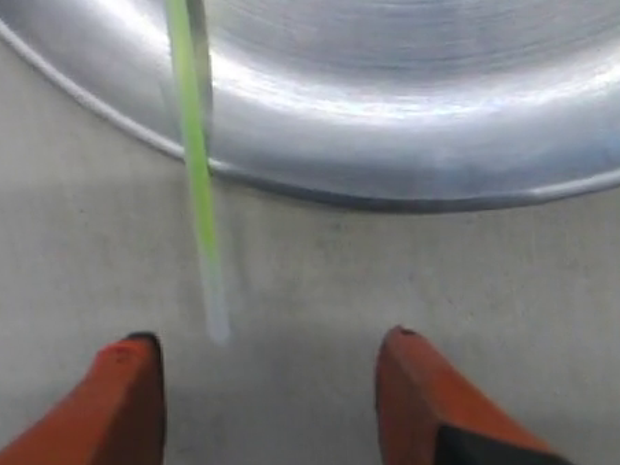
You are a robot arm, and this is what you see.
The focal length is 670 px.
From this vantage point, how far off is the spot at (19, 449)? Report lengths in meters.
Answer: about 0.078 m
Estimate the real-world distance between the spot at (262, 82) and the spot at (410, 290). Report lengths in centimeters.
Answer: about 5.6 cm
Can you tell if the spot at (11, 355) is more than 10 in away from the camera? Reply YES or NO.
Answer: NO
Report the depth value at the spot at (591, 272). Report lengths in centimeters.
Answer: about 14.6 cm
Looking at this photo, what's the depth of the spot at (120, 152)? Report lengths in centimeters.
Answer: about 14.7 cm
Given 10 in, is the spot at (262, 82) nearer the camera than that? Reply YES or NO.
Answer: YES
